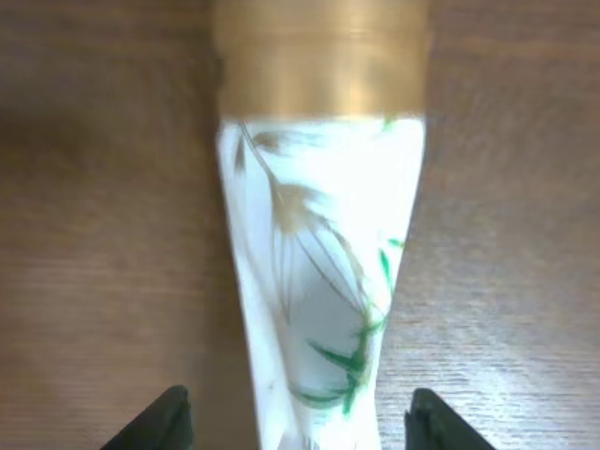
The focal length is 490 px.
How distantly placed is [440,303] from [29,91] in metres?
0.138

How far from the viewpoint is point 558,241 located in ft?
0.528

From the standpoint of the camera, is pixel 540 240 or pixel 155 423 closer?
pixel 155 423

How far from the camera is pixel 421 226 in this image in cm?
15.5

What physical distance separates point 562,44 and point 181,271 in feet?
0.439

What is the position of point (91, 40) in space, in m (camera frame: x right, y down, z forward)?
(-0.057, -0.050, 0.133)

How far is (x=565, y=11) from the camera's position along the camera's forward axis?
0.145 meters

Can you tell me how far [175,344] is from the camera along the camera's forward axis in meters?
0.154

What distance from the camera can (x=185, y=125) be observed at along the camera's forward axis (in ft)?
0.462

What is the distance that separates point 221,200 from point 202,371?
0.056 meters

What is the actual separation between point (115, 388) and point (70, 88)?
9.2 centimetres

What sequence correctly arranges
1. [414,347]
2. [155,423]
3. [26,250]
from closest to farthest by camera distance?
[155,423]
[26,250]
[414,347]

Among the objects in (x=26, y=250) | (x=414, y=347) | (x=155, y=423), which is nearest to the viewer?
(x=155, y=423)

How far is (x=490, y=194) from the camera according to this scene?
0.509 feet

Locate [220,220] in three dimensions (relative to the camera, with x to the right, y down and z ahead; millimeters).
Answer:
(-24, -1, 148)

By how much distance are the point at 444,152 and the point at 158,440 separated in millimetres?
115

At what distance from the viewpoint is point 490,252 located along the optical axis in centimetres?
15.9

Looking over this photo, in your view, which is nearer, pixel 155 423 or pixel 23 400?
pixel 155 423

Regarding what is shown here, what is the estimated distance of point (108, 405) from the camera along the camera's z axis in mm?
157

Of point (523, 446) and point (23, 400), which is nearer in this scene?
point (23, 400)

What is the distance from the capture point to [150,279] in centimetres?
14.9

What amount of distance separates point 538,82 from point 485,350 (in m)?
0.088

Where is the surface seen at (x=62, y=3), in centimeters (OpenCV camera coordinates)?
(-6.3, -5.9, 13.1)
